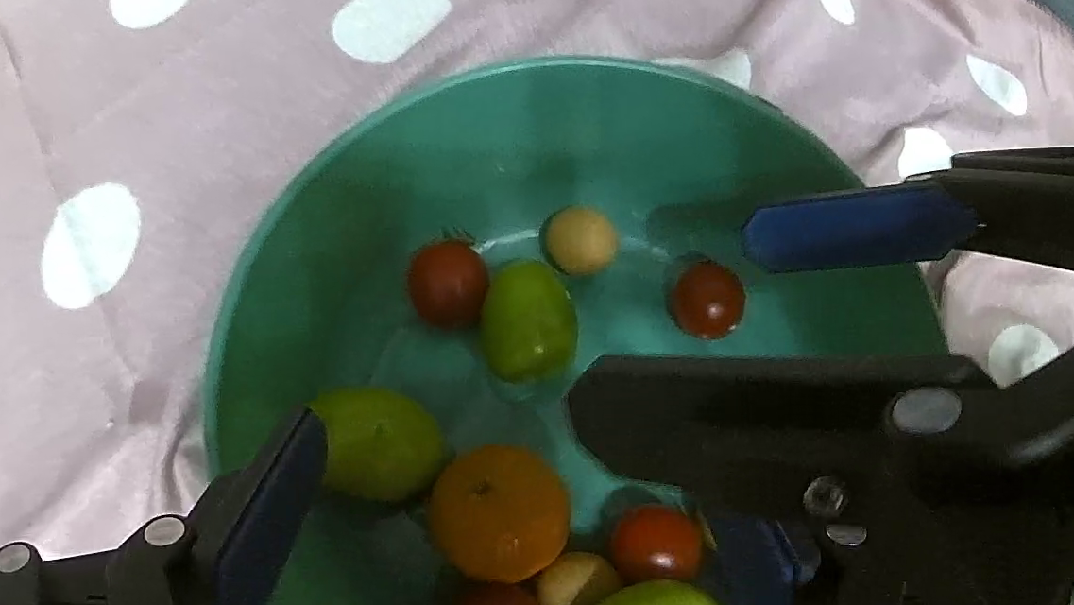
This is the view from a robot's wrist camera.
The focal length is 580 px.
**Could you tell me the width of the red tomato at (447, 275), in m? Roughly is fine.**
0.03m.

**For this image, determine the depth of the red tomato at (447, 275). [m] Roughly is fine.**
0.20m.

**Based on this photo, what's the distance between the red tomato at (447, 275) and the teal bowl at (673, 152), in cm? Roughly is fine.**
9cm.

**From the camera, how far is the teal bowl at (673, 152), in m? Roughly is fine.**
0.20m.

